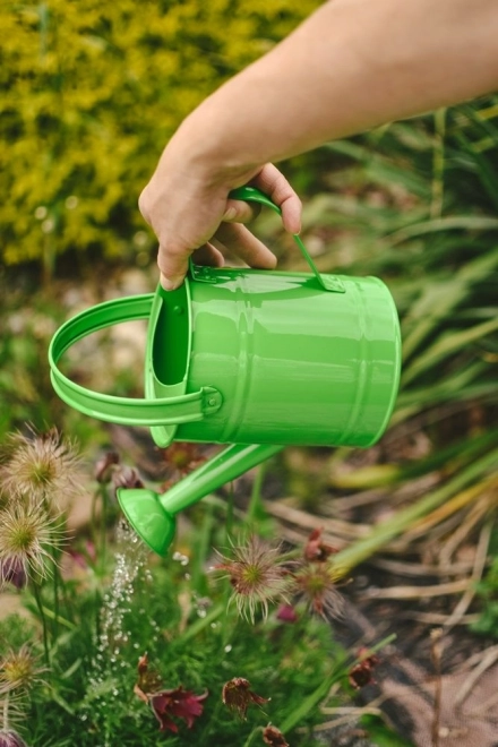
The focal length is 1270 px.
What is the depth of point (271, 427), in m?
0.810
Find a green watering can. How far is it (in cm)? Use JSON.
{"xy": [246, 370], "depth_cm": 79.0}
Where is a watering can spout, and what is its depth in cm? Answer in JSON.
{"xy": [186, 492], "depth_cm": 83.8}
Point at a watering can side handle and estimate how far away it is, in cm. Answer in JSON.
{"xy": [112, 402], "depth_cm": 76.0}
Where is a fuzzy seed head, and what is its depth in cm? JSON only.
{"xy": [255, 576], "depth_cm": 78.7}
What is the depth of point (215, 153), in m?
0.711
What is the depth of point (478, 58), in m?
0.655
